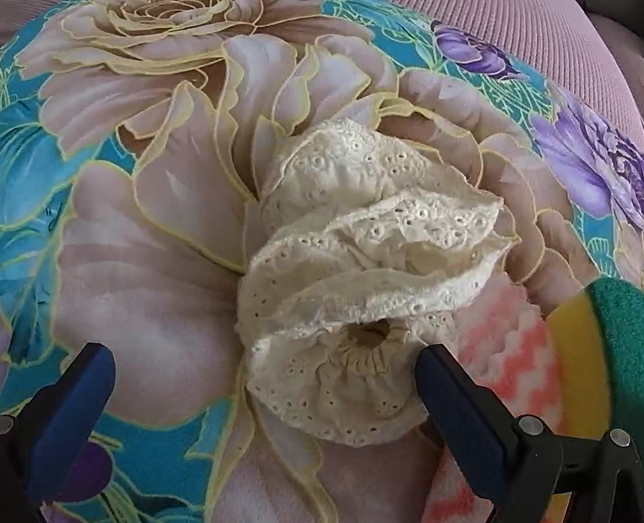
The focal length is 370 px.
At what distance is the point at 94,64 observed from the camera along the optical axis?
16.4cm

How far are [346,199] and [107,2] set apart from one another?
0.262 metres

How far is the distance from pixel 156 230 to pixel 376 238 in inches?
3.38

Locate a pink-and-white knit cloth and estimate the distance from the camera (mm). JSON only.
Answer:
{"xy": [505, 360], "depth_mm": 121}

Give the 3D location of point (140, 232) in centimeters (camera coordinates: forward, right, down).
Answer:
(13.3, -7.1, -1.1)

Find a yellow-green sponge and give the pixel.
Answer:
(620, 353)

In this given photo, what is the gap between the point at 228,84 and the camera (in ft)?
0.554

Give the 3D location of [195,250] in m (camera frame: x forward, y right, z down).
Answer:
(0.135, -0.048, -0.004)

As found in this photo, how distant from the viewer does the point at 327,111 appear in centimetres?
17.2

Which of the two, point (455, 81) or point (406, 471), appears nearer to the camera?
point (406, 471)

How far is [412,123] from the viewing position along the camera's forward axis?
0.180 meters

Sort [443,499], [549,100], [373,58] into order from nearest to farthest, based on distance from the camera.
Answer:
[443,499] → [373,58] → [549,100]

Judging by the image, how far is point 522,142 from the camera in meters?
0.193

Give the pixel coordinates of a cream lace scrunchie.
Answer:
(360, 286)

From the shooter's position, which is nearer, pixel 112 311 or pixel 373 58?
pixel 112 311

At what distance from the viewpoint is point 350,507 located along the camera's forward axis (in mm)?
113

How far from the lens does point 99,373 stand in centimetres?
9.0

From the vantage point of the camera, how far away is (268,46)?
187mm

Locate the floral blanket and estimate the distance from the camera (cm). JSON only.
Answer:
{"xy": [23, 165], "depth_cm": 13.2}

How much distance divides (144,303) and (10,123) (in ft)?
0.457
